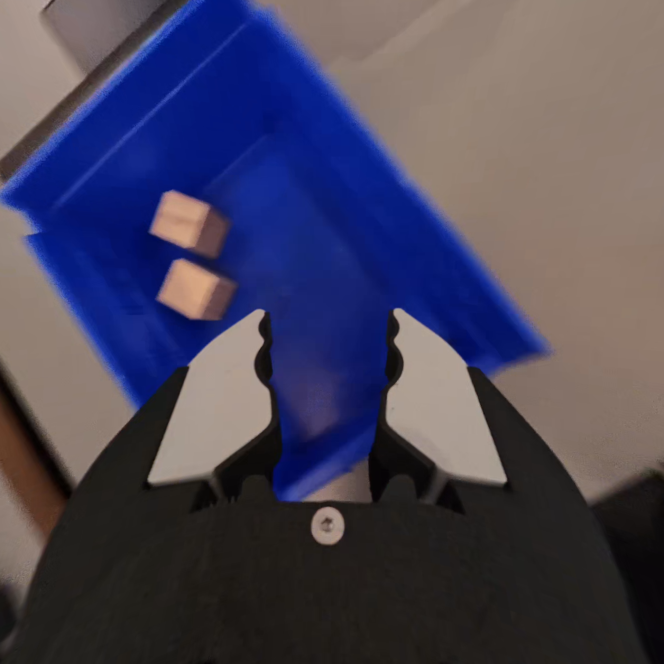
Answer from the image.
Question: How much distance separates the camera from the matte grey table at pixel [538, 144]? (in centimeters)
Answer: 23.4

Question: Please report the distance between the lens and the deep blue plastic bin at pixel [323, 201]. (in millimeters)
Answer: 257

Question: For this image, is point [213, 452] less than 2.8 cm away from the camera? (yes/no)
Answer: no

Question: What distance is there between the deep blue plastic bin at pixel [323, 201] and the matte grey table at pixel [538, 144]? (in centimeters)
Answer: 18.7

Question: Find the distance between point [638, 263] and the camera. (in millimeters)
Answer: 223

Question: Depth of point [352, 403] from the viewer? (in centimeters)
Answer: 25.6

